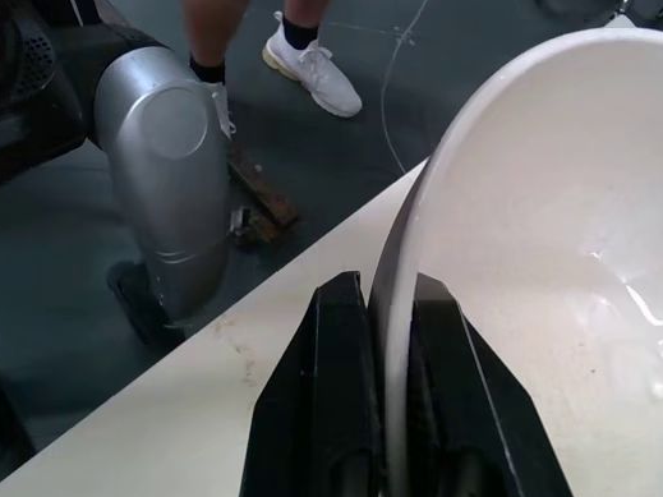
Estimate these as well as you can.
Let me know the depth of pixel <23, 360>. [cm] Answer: 84.6 centimetres
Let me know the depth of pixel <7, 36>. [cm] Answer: 32.4 centimetres
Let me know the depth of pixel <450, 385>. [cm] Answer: 6.3 centimetres
